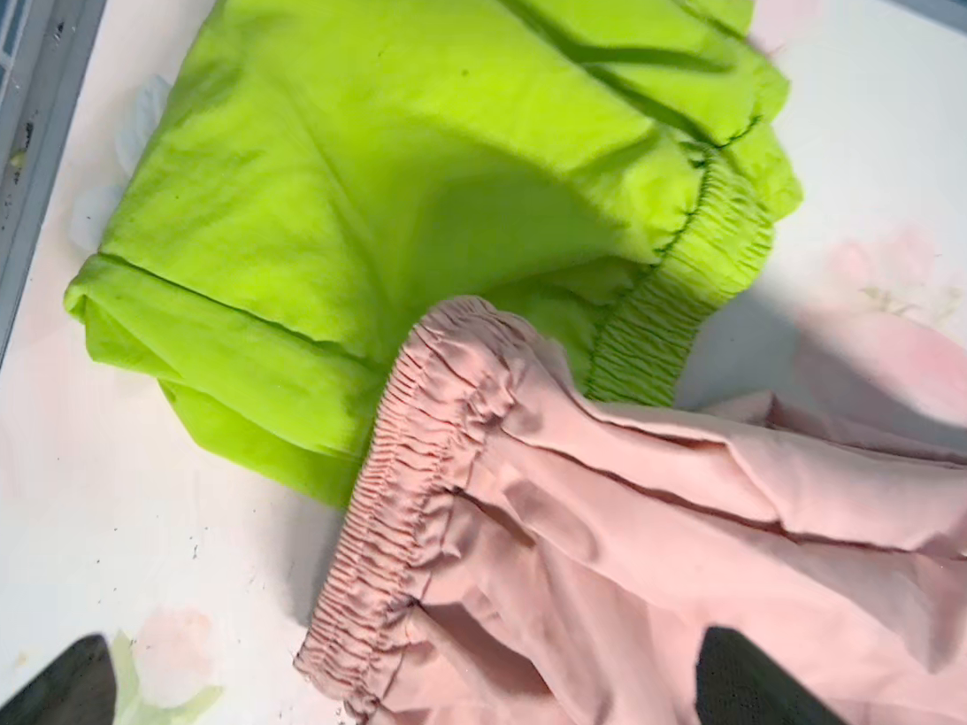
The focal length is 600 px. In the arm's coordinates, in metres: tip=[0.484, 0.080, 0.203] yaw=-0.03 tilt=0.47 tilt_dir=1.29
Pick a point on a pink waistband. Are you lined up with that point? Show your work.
Pink waistband: pixel (404, 469)
Where the gripper would land: (354, 434)
Gap right in the image ≈ 0.018 m
Gap up in the image ≈ -0.009 m
Image right, in the arm's axes = (cos(yaw), sin(yaw)) = (cos(-0.03), sin(-0.03)) = (1.000, -0.030)
Image up, in the arm's axes = (-sin(yaw), cos(yaw)) = (0.030, 1.000)
Move = gap right × image right + gap up × image up = 0.018 × (1.000, -0.030) + (-0.009) × (0.030, 1.000) = (0.018, -0.010) m
New position = tip + move = (0.484, 0.080) + (0.018, -0.010) = (0.502, 0.070) m
Length of the move = √(0.018² + (-0.010)²) = 0.021 m
Lined up (within 0.02 m)? 0.021 ≥ 0.02, so no
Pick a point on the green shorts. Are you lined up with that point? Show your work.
Green shorts: pixel (404, 148)
Where the gripper would land: (354, 434)
Gap right in the image ≈ 0.024 m
Gap up in the image ≈ 0.113 m
Image right, in the arm's axes = (cos(yaw), sin(yaw)) = (cos(-0.03), sin(-0.03)) = (1.000, -0.030)
Image up, in the arm's axes = (-sin(yaw), cos(yaw)) = (0.030, 1.000)
Move = gap right × image right + gap up × image up = 0.024 × (1.000, -0.030) + 0.113 × (0.030, 1.000) = (0.027, 0.112) m
New position = tip + move = (0.484, 0.080) + (0.027, 0.112) = (0.511, 0.192) m
Length of the move = √(0.027² + 0.112²) = 0.115 m
Lined up (within 0.02 m)? 0.115 ≥ 0.02, so no
